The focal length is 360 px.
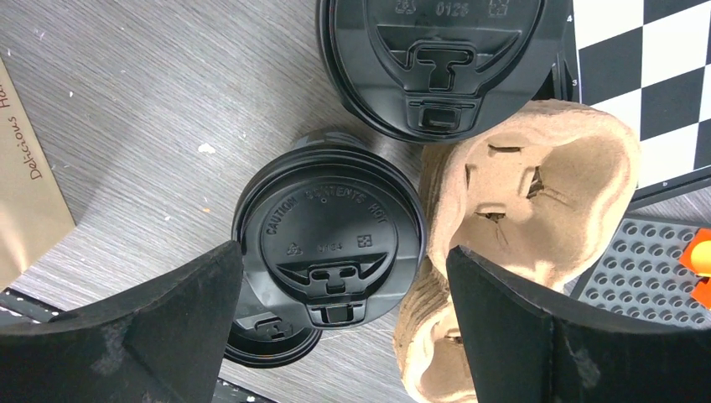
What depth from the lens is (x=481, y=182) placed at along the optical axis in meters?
0.225

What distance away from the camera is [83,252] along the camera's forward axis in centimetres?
26.9

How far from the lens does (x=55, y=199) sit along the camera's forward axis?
0.792 feet

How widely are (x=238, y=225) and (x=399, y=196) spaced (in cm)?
6.9

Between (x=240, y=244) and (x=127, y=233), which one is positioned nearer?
(x=240, y=244)

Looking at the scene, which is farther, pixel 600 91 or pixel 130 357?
pixel 600 91

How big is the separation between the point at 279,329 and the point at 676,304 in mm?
344

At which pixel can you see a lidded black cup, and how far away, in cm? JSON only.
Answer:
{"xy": [328, 234], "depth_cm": 15.5}

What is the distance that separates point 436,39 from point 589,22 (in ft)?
0.435

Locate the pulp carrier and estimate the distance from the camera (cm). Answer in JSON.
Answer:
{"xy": [537, 185], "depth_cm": 22.4}

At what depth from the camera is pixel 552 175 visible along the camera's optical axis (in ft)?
0.707

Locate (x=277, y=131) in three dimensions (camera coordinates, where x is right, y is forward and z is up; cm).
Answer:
(-4.7, 23.6, 4.8)

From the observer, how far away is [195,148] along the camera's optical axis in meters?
0.238

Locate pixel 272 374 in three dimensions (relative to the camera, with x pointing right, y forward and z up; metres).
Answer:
(-0.075, 0.342, -0.160)

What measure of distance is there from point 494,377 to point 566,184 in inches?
5.87

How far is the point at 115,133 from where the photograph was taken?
230 mm

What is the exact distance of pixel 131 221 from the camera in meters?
0.260

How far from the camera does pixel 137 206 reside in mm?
255

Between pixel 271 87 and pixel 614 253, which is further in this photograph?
pixel 614 253
